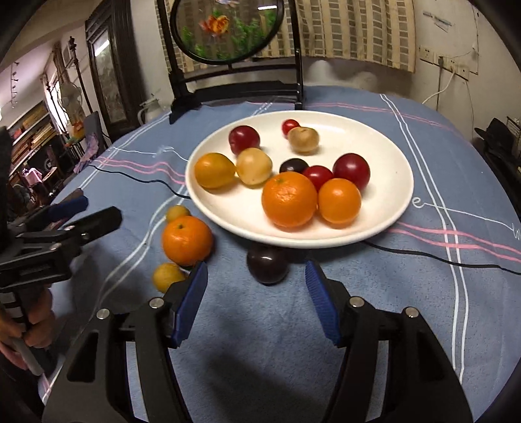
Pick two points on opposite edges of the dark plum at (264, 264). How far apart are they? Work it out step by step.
Actual size ≈ 3.0 cm
Edges: (246, 261), (288, 270)
Size in pixels = √((288 - 246)² + (270 - 261)²) = 43 px
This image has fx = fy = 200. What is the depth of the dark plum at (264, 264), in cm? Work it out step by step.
Distance = focal length · actual size / size in pixels = 200 · 3.0 / 43 = 14.0 cm
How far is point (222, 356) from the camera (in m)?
0.105
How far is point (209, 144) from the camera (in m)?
0.249
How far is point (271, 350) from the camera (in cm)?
10.6
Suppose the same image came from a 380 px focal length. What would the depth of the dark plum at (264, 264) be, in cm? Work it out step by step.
Distance = focal length · actual size / size in pixels = 380 · 3.0 / 43 = 26.5 cm
